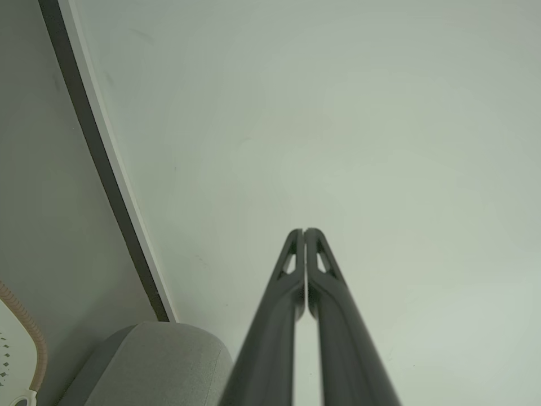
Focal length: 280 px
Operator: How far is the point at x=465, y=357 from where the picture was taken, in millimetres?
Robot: Roughly 927 millimetres.
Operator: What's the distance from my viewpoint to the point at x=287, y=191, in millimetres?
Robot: Roughly 692 millimetres.
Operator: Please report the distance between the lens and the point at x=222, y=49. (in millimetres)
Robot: Roughly 562 millimetres.
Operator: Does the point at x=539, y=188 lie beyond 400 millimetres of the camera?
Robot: Yes.
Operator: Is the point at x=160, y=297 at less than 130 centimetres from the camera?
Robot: Yes.
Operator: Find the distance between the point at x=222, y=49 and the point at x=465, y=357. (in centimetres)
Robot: Roughly 126.4 centimetres.
